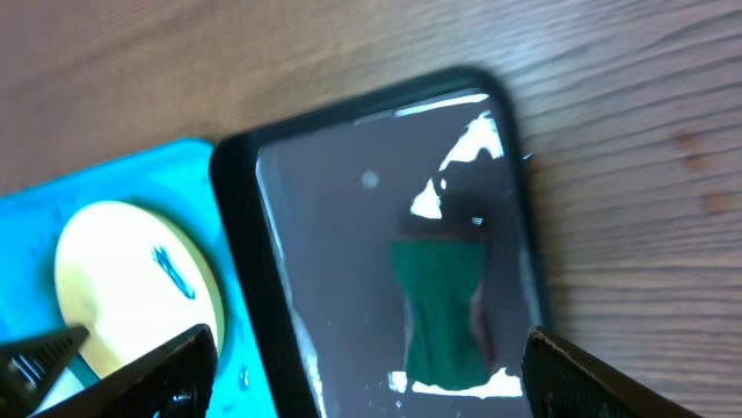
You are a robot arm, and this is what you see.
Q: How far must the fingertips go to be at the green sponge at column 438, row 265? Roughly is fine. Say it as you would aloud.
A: thirteen centimetres
